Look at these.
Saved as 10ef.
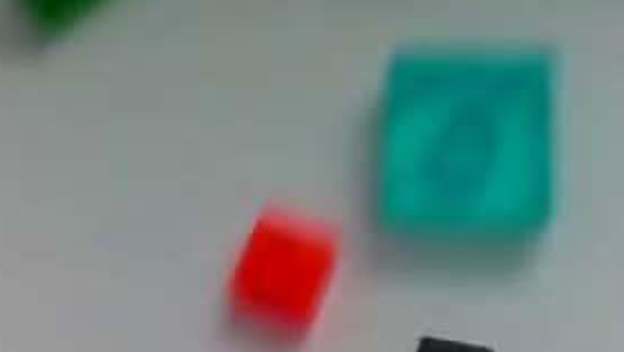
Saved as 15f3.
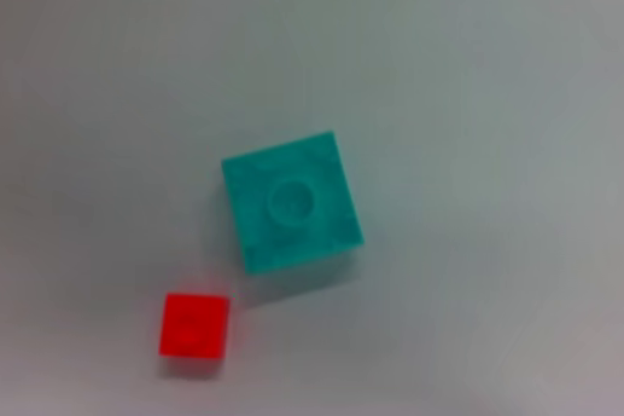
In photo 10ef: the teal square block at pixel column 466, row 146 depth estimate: 26.4 cm
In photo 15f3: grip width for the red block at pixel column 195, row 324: 1.8 cm
